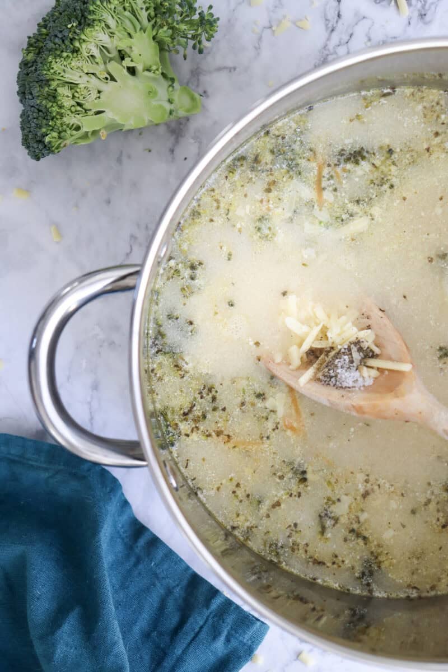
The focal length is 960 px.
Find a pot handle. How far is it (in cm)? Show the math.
Location: (46, 367)
Opposite edges: (73, 281), (77, 454)
Size in pixels = sqrt((77 - 73)**2 + (454 - 281)**2) = 173 px
True size ~ 7.6 cm
Depth = focal length * true size / size in pixels = 960 * 7.6 / 173 = 42.2 cm
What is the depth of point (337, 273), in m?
0.47
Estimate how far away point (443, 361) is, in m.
0.47
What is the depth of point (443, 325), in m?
0.47
